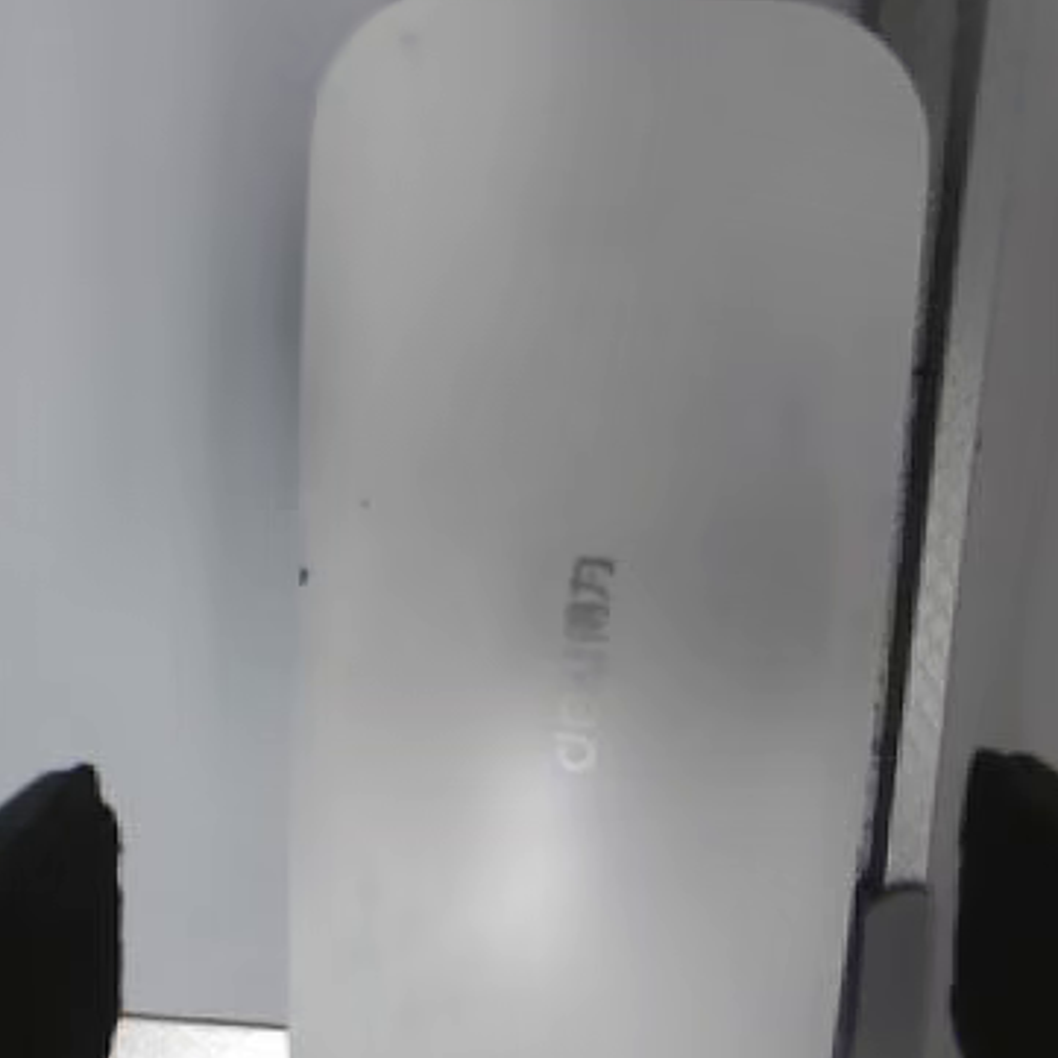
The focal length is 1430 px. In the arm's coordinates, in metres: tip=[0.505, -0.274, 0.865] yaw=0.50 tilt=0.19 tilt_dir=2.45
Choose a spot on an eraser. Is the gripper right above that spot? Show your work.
Eraser: at (599, 593)
Where the gripper would land: (548, 720)
Gap right in the image ≈ 0.005 m
Gap up in the image ≈ 0.013 m
Image right, in the arm's axes = (cos(yaw), sin(yaw)) = (cos(0.50), sin(0.50)) = (0.878, 0.479)
Image up, in the arm's axes = (-sin(yaw), cos(yaw)) = (-0.479, 0.878)
Move = gap right × image right + gap up × image up = 0.005 × (0.878, 0.479) + 0.013 × (-0.479, 0.878) = (-0.002, 0.014) m
New position = tip + move = (0.505, -0.274) + (-0.002, 0.014) = (0.503, -0.260) m
Distance to move = √((-0.002)² + 0.014²) = 0.014 m
Lined up (within 0.02 m)? 0.014 < 0.02, so yes
